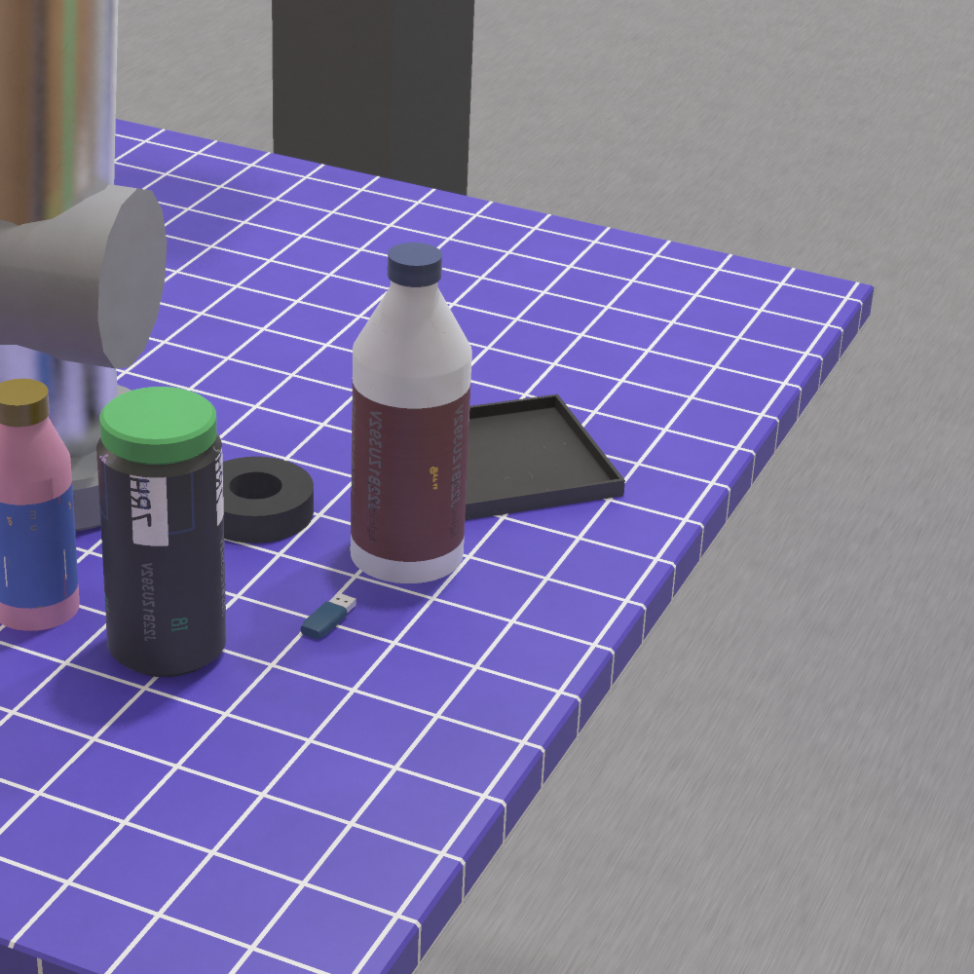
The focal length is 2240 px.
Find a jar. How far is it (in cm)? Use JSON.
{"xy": [162, 531], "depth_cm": 115.7}
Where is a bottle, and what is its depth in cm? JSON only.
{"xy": [34, 513], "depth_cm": 120.5}
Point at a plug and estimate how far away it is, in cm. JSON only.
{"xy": [327, 616], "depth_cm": 125.5}
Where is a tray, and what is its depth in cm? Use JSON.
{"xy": [533, 459], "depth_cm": 142.2}
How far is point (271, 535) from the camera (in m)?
1.329
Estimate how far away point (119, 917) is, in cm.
104.7
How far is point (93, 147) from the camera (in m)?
1.263
